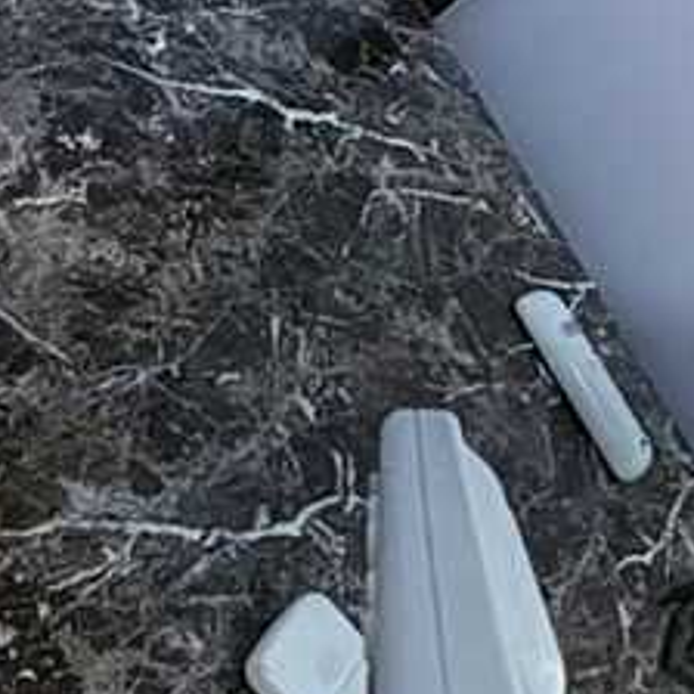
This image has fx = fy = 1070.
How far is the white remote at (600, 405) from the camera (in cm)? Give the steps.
Real span ≈ 14.2 cm
Endpoints: (530, 292), (641, 471)
Span in pixels = √((641 − 530)² + (471 − 292)²) = 211 px
Depth = focal length × real span ÷ span in pixels = 1070 × 14.2 ÷ 211 = 72.0 cm
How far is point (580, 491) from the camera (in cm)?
64.4
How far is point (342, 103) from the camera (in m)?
0.699
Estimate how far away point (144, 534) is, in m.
0.378
